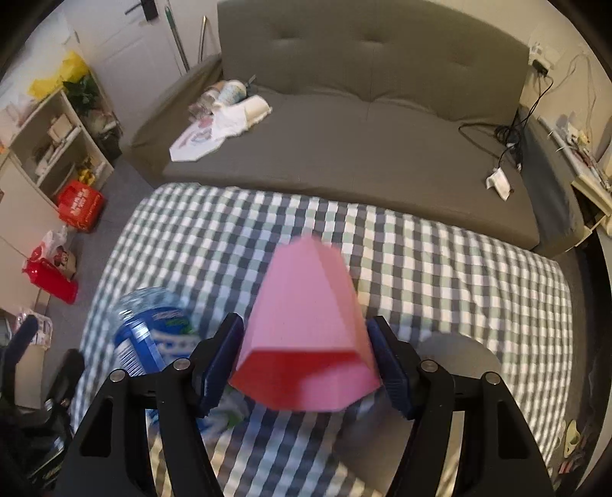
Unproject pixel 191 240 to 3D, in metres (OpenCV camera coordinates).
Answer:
(-0.115, -0.017, 0.218)

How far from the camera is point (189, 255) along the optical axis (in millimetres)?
210

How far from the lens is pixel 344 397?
0.09m

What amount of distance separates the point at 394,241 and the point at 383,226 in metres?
0.02

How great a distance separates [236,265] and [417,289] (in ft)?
0.52

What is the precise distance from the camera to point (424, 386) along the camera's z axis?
64mm

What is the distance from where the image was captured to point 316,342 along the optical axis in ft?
0.24

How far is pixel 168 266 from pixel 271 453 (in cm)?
19.4

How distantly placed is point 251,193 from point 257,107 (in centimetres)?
56.7

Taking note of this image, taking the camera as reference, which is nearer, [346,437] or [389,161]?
[346,437]

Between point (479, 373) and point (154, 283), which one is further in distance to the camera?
point (154, 283)

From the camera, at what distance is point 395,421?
0.10 m

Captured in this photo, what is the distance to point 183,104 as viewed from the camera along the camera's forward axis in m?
0.62

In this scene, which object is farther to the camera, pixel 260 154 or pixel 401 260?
pixel 260 154

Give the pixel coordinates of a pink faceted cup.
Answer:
(306, 325)

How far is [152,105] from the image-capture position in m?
0.55

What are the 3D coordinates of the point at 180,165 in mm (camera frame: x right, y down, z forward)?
(-375, -275, 594)

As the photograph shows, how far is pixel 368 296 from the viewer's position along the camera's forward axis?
180 millimetres
